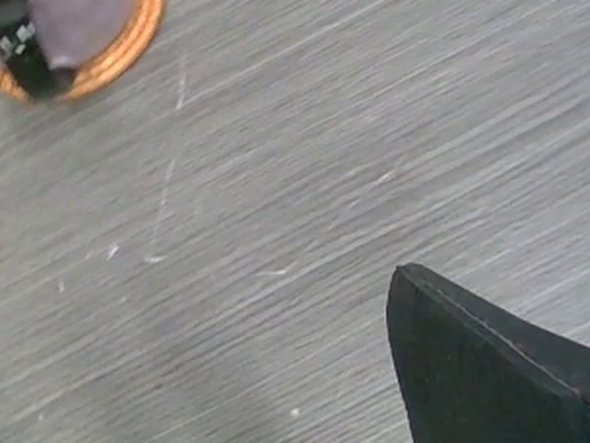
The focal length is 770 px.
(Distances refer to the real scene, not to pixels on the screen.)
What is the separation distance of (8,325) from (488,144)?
0.675ft

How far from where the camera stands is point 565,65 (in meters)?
0.325

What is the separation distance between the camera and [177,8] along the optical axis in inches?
13.45

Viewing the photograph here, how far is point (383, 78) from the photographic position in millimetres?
327

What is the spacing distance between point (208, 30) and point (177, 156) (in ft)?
0.203

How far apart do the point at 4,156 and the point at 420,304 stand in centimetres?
24.4

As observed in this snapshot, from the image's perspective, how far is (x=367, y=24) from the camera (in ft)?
1.099

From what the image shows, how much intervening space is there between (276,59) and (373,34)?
0.140 feet

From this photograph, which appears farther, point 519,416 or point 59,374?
point 59,374

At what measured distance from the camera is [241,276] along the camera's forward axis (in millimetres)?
303

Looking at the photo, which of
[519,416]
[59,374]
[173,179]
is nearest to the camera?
[519,416]

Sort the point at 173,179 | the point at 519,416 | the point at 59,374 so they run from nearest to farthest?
the point at 519,416
the point at 59,374
the point at 173,179

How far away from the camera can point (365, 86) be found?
0.326 meters

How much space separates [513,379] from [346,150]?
223mm

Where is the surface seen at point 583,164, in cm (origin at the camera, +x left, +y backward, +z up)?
(-10.9, -31.2, 2.2)

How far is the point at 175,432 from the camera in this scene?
11.24 inches

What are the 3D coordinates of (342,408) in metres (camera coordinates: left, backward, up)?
(-0.016, -0.287, -0.068)

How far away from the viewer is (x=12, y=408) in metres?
0.289

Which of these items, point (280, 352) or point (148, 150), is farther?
point (148, 150)

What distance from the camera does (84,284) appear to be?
0.304 meters

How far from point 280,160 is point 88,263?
0.090 metres

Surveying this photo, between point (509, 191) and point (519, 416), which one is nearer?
point (519, 416)

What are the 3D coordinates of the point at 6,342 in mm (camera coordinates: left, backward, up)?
(116, -297, -50)
